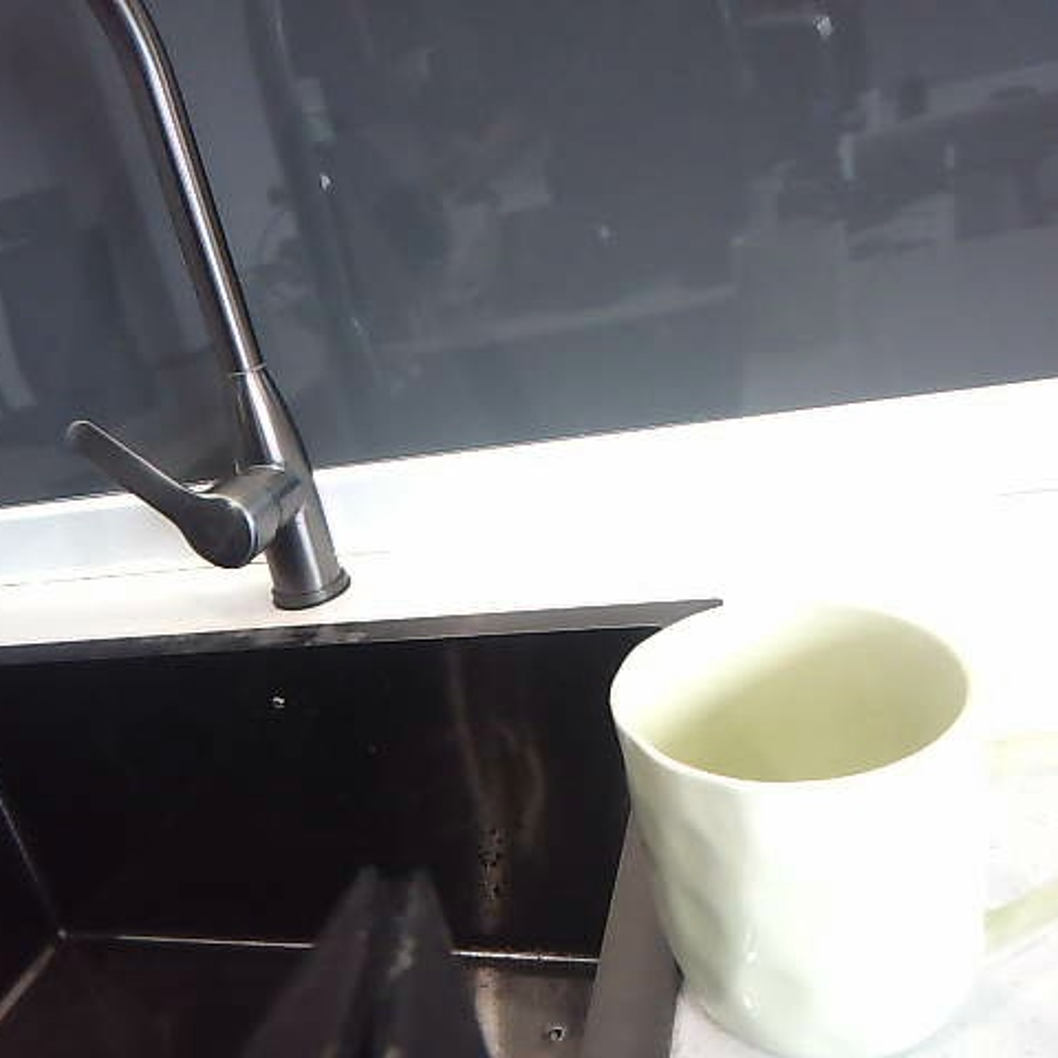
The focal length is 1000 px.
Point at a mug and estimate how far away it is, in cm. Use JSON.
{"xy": [823, 832], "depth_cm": 21.9}
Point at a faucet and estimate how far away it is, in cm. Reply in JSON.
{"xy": [265, 508], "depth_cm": 54.3}
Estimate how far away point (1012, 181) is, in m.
0.500
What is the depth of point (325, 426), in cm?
65.3
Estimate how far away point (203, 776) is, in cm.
58.0
